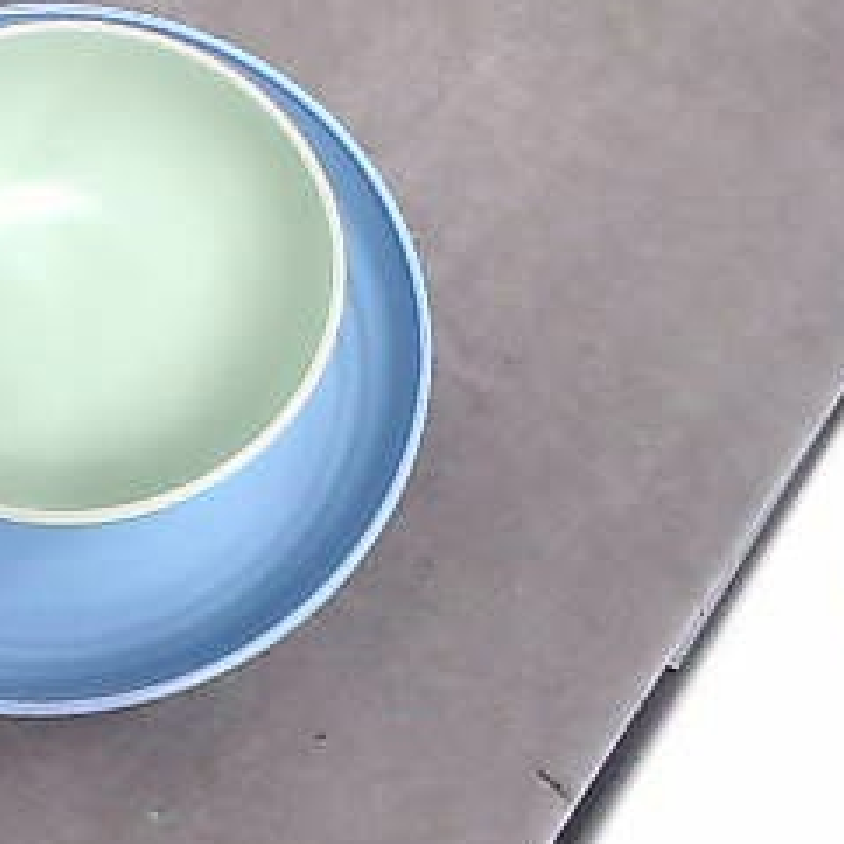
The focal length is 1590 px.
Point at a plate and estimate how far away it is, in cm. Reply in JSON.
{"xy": [29, 590], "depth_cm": 39.7}
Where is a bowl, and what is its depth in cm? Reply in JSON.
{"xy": [64, 267], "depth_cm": 44.5}
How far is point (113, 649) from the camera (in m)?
0.39
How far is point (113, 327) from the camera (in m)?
0.44
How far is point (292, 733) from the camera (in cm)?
40.4
